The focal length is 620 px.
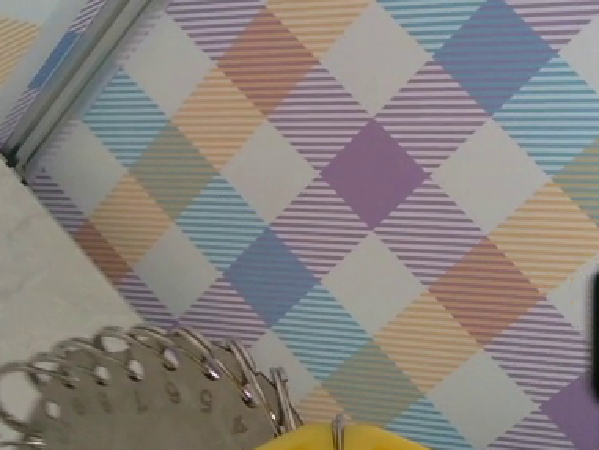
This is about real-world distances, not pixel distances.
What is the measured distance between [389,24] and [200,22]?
0.22m

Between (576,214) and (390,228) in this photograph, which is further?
(390,228)

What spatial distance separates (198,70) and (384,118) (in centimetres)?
22.7

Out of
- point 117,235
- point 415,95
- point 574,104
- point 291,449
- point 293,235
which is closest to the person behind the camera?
point 291,449

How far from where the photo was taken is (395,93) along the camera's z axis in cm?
65.6

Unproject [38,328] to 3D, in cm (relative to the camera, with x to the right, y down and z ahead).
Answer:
(-24.8, 9.8, 60.2)

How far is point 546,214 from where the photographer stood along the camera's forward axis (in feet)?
2.05

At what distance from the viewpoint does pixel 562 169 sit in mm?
613

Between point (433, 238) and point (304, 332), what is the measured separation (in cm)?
19.1

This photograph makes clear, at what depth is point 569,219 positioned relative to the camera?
0.62 metres

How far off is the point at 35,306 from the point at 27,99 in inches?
10.84

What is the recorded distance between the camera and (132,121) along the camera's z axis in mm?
766

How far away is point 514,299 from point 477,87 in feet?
0.75

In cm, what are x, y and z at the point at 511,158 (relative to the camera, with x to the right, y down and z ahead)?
(22.0, -6.9, 62.7)

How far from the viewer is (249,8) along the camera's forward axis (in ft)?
2.28

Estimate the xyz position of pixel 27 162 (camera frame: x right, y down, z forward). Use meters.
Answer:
(-0.344, -0.079, 0.802)

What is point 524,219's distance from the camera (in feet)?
2.07

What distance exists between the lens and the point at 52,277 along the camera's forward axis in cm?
66.5

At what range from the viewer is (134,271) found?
79.7 centimetres

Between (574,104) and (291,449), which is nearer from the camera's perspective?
(291,449)

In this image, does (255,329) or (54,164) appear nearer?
(255,329)

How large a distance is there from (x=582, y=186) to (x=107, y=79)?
1.834ft

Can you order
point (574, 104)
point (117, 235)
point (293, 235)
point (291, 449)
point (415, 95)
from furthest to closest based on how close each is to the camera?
point (117, 235)
point (293, 235)
point (415, 95)
point (574, 104)
point (291, 449)
